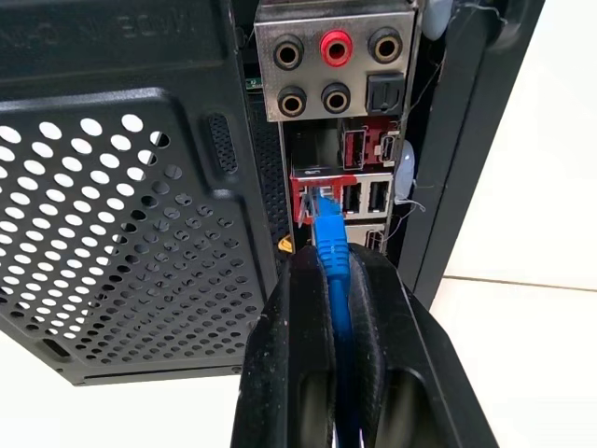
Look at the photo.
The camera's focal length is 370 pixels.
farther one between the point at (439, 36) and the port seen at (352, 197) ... the port seen at (352, 197)
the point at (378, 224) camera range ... 0.13 m
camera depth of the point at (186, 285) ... 0.14 m
